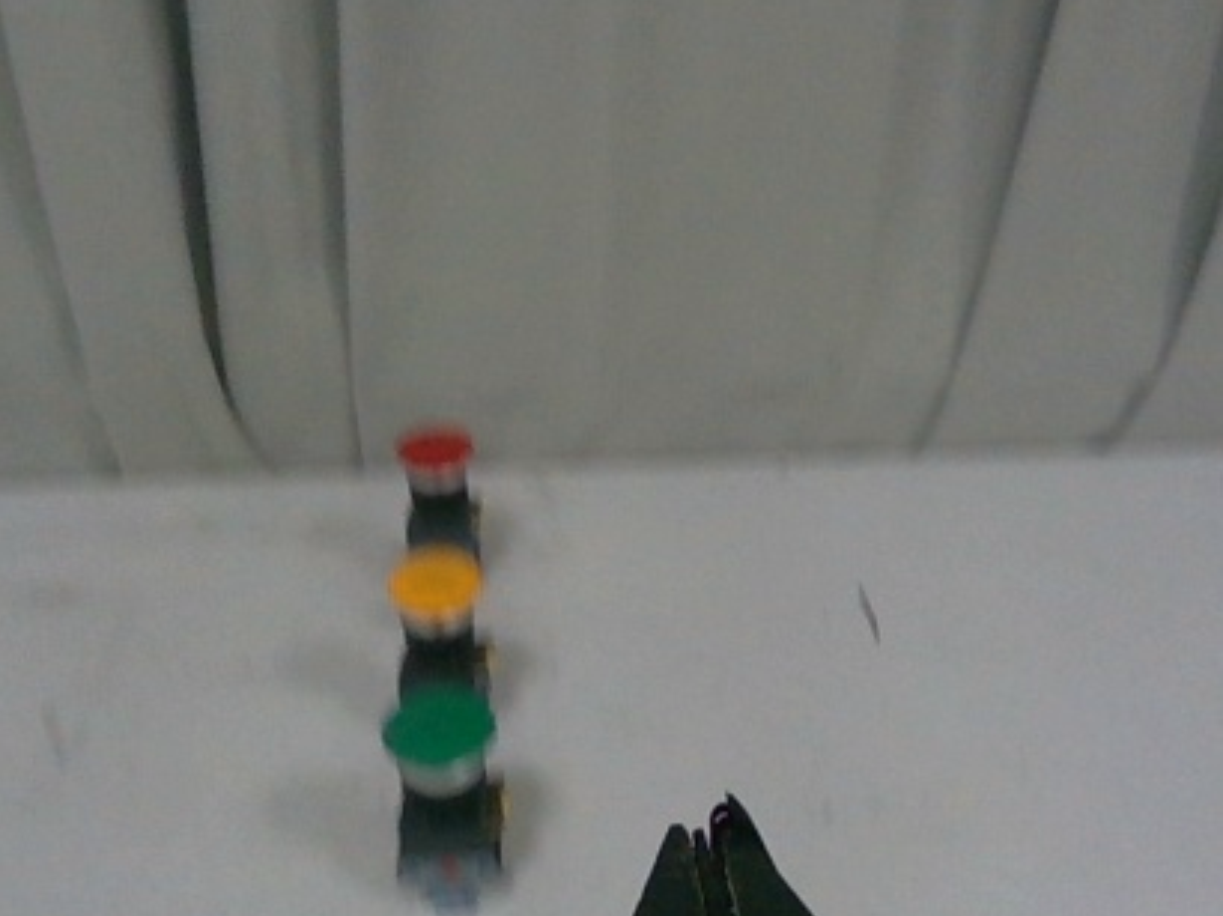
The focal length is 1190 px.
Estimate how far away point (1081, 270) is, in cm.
62.7
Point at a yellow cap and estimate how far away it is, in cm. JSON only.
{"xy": [436, 580], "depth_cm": 47.0}
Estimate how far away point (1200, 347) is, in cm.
66.1
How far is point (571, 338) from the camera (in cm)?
64.7
